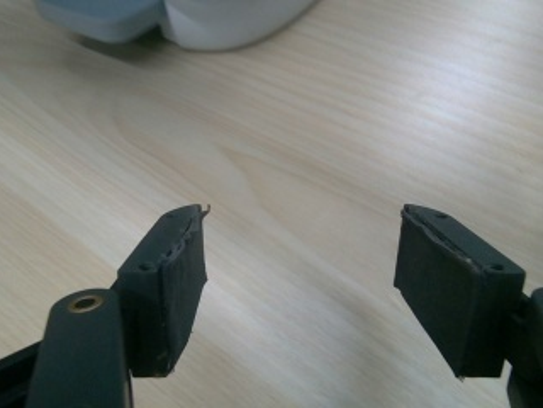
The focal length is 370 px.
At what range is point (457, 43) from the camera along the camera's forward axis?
0.217 m

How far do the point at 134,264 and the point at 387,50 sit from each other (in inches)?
7.87

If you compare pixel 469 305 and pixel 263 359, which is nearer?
pixel 469 305

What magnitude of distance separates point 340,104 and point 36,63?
17.8 cm

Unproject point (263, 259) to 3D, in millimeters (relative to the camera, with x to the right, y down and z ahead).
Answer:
(-3, 21, 143)

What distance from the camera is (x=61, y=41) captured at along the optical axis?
225 mm

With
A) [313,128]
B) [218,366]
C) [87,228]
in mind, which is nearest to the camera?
[218,366]

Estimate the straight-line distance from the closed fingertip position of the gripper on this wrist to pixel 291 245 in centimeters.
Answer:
3.5

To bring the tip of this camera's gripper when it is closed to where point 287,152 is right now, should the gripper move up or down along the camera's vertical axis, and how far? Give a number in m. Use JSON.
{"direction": "up", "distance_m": 0.031}

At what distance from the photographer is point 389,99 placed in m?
0.191

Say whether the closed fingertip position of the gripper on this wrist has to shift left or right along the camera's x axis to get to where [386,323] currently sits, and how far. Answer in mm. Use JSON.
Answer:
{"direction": "right", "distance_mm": 32}

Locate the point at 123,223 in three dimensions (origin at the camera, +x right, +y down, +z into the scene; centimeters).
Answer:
(-6.2, 0.8, 15.3)

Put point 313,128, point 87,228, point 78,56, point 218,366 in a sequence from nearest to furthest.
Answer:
point 218,366 → point 87,228 → point 313,128 → point 78,56

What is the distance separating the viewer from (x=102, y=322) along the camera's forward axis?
0.059 metres

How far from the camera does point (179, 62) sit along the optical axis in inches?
8.32

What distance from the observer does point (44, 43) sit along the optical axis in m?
0.225

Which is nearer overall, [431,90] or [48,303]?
[48,303]

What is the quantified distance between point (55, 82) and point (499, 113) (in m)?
0.237

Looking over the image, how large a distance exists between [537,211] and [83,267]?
185 mm

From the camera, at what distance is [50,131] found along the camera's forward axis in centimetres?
18.3

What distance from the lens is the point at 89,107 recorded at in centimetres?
19.2

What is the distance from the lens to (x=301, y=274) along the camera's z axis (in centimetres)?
13.9

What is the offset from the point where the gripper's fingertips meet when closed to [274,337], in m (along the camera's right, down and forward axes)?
(-0.007, 0.039, 0.014)

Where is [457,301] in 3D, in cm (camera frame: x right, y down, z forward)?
(3.5, 1.9, 7.0)

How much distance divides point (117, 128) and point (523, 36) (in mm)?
239

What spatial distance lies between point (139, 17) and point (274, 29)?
7.7 centimetres
